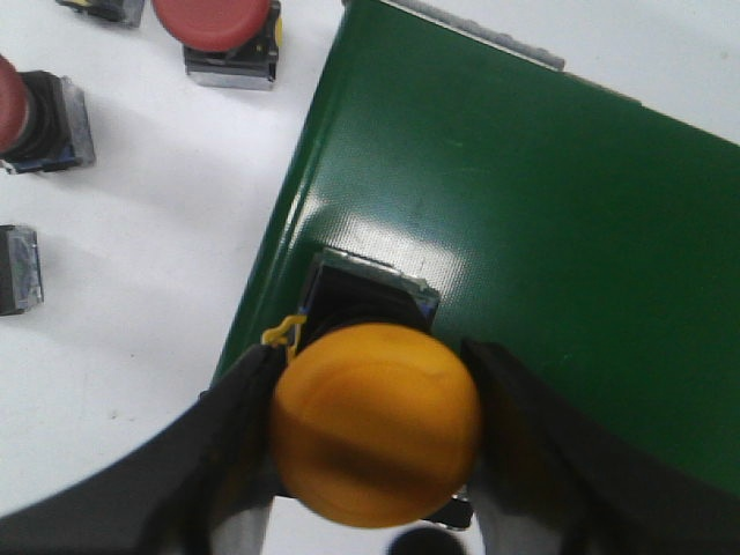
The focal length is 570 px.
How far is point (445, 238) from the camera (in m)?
0.198
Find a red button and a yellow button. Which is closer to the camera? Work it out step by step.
Red button: pixel (209, 26), depth ≈ 18.3 cm
Yellow button: pixel (376, 411), depth ≈ 9.8 cm
Depths: 9.8 < 18.3
Closer to the camera: yellow button
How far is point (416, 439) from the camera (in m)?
0.099
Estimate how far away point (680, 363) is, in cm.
20.9
